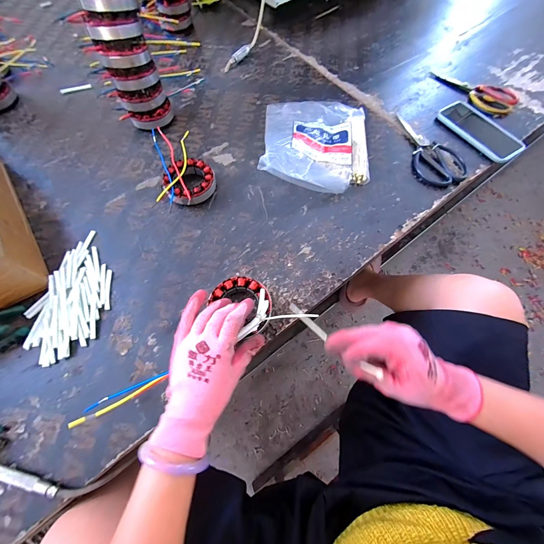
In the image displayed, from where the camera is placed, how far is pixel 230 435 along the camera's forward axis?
814 mm

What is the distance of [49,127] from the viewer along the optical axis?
536mm

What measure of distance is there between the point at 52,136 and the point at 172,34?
0.414m

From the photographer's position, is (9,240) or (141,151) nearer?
(9,240)

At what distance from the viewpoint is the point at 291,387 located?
0.865m

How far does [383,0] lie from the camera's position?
0.770 meters

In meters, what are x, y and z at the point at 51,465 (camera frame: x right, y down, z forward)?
(-0.252, 0.221, 0.312)

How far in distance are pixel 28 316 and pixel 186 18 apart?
77.5cm

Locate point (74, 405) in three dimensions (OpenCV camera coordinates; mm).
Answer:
(-248, 167, 340)

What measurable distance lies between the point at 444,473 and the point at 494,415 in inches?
5.00

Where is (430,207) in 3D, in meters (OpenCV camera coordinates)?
(0.281, -0.115, 0.457)

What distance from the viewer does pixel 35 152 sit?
507mm

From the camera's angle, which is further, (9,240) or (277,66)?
(277,66)

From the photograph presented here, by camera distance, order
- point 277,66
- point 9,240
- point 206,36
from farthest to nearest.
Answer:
point 206,36
point 277,66
point 9,240

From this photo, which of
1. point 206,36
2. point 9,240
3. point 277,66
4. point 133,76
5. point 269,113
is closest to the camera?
point 9,240

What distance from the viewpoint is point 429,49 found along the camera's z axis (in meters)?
0.668

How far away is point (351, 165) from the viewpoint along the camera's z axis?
0.474 meters

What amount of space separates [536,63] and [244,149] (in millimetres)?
772

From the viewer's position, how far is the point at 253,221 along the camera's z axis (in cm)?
45.0

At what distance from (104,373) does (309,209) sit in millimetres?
389

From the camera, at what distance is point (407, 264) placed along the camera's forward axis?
1.019 m

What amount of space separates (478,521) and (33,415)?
21.47 inches

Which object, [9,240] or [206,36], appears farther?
[206,36]
